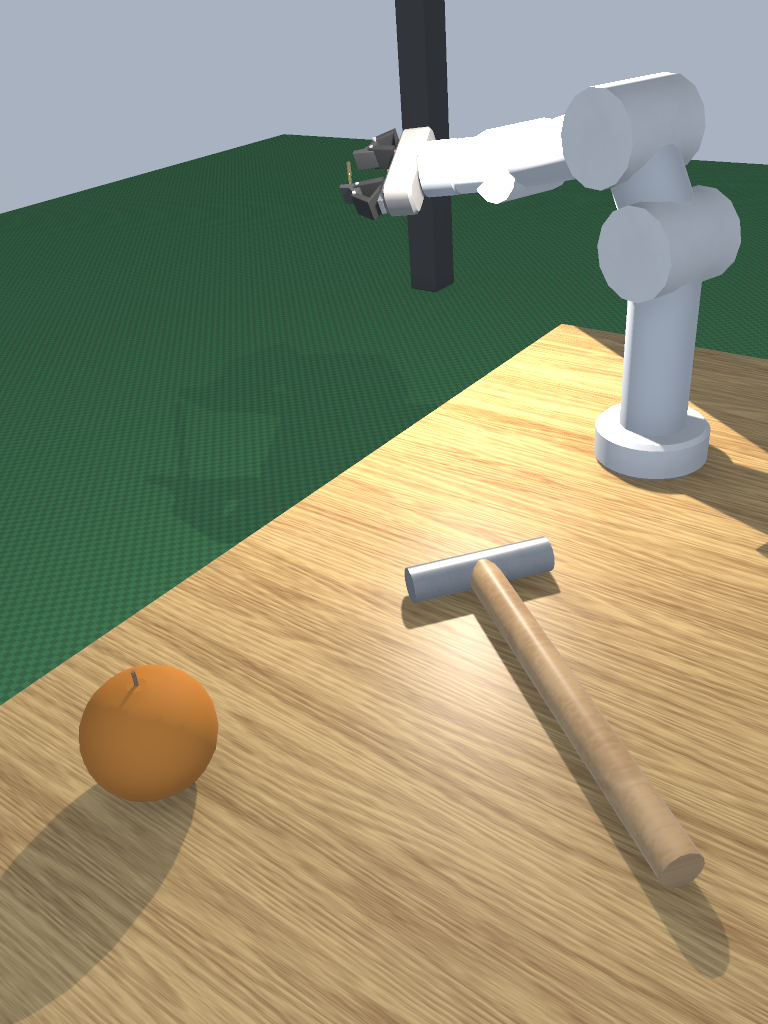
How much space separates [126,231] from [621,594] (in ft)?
13.166

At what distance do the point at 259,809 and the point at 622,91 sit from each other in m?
0.572

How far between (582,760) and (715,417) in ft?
1.595

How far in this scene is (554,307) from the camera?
2978 mm

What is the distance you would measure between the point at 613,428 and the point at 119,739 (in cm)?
51.5

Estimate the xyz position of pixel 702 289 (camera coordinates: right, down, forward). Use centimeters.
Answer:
(103.8, -72.5, 302.1)

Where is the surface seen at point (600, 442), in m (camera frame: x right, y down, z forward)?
(0.194, -0.062, 0.830)

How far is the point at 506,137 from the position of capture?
38.23 inches

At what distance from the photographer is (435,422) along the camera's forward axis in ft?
3.088

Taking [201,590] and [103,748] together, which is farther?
[201,590]

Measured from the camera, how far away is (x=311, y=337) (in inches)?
114.40

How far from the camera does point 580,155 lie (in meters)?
0.739

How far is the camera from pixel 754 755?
541 millimetres

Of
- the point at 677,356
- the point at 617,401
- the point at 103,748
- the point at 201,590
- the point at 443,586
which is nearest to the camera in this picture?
the point at 103,748

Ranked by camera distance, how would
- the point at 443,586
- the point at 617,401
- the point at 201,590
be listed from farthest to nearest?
1. the point at 617,401
2. the point at 201,590
3. the point at 443,586

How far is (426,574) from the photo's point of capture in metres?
0.676

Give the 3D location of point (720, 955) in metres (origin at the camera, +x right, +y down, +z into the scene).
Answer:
(0.159, 0.210, 0.439)

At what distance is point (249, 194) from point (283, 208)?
40.4 cm

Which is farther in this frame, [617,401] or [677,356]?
[617,401]

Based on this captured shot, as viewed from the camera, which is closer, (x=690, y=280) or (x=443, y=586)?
(x=443, y=586)

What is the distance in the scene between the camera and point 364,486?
33.11 inches

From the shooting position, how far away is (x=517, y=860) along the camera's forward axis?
492mm

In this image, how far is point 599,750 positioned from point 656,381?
0.373 m
